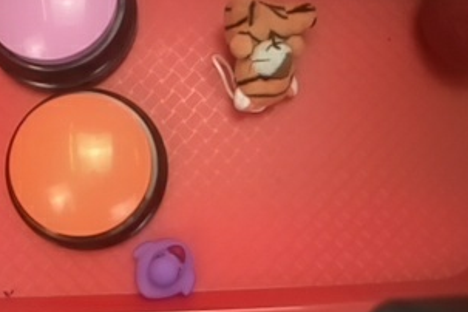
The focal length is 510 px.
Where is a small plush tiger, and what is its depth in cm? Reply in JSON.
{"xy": [264, 31], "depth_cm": 27.1}
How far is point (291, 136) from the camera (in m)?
0.295
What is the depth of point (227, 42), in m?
0.281
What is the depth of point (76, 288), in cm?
29.2
